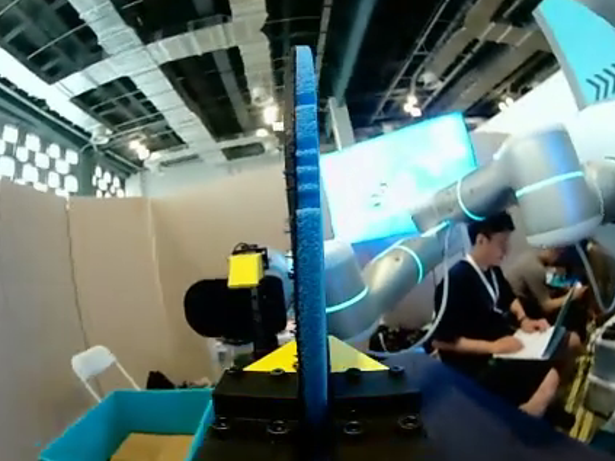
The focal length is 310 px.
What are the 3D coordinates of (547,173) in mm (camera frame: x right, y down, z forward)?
(325, -75, 319)

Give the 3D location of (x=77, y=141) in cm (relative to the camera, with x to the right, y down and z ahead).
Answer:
(-518.5, -193.1, 528.2)

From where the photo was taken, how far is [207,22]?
3.65 meters

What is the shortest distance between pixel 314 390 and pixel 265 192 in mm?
2397

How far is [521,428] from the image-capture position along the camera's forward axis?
408mm

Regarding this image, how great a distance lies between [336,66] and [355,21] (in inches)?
49.35

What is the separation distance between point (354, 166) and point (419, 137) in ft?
1.60

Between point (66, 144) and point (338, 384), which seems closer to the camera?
point (338, 384)

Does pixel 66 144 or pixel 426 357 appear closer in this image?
pixel 426 357

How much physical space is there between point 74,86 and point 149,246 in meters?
3.71

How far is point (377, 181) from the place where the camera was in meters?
1.94

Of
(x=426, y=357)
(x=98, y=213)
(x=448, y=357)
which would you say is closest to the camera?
(x=426, y=357)

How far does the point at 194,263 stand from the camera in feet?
8.25

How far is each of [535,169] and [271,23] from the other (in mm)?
5323

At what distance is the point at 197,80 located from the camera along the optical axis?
5176 millimetres

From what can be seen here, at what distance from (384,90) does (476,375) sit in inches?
254.57

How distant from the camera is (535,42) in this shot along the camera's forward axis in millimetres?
3952

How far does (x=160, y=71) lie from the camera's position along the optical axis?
4.17 m

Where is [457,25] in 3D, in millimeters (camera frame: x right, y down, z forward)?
(2744, -3773, 4248)

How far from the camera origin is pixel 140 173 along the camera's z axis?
6961 millimetres

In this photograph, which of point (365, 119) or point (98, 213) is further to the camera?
point (365, 119)

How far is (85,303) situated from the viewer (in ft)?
6.29

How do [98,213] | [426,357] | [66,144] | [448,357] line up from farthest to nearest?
[66,144] > [98,213] > [448,357] > [426,357]
